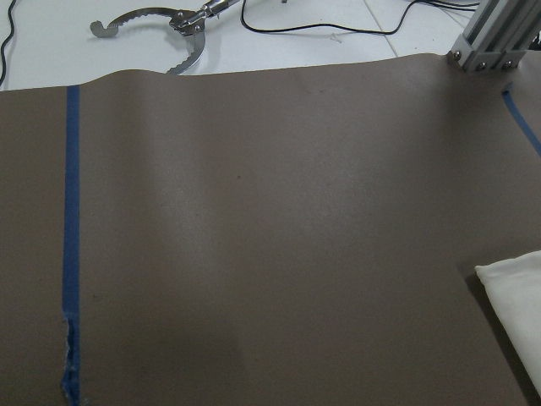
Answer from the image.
Operator: how far away is the point at (x=271, y=110) from the point at (x=17, y=332)
[mm] Digits only.
Robot: 248
Operator: Give the depth of the point at (x=17, y=332) relative to the camera. [mm] Digits only.
Robot: 232
Operator: Distance of the point at (x=322, y=200) from camera < 600 millimeters? Return a boolean.
Robot: true
Operator: The point at (x=368, y=33) or the point at (x=510, y=264): which one is nearer the camera?
Robot: point at (x=510, y=264)
Operator: From the camera's point of view, is the point at (x=271, y=110) more than 500 millimeters away? Return a boolean.
Robot: false
Operator: Please report the distance between the lens and the point at (x=45, y=201). [mm] Digits only.
Robot: 278
